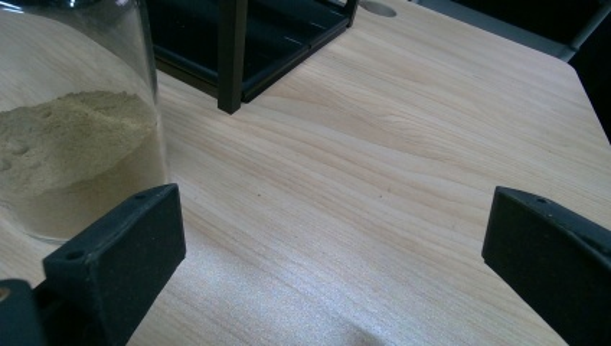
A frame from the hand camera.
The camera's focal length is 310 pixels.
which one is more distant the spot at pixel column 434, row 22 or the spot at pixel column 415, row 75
The spot at pixel column 434, row 22.

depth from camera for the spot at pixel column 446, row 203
Approx. 11.8 cm.

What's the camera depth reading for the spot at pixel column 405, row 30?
Approx. 24.4 cm.

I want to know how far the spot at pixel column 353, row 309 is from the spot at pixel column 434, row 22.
Approx. 28.0 cm.

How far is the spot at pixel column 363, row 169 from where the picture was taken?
Approx. 12.2 cm.

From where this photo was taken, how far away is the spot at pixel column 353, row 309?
Approx. 8.2 cm.

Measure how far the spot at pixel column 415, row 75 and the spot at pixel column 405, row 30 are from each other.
Approx. 7.5 cm.

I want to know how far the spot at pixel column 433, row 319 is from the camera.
Approx. 8.6 cm.

